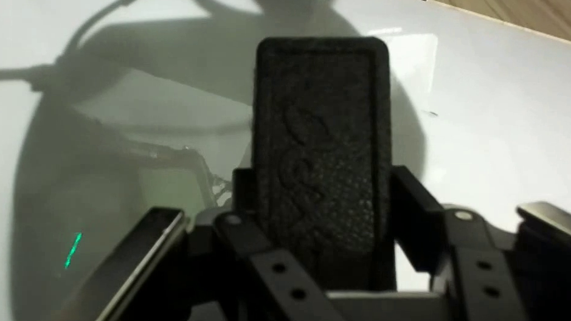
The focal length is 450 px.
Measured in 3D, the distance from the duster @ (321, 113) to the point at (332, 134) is 9 millimeters.
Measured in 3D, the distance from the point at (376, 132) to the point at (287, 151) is 32 millimeters.
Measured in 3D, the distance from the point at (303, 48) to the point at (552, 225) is 96 millimeters.
